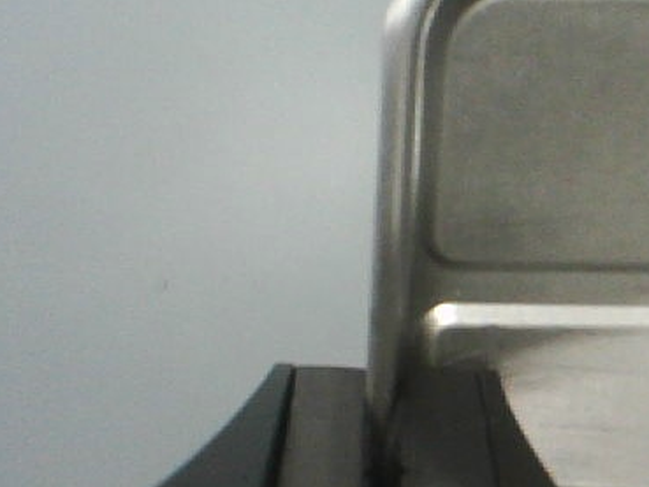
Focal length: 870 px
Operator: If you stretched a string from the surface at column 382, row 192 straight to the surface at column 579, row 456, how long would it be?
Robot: 2.4 inches.
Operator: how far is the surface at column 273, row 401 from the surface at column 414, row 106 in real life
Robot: 1.8 inches.
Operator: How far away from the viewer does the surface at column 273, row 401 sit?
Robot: 4.3 inches.
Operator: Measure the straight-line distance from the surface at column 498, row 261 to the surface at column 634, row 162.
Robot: 1.0 inches.
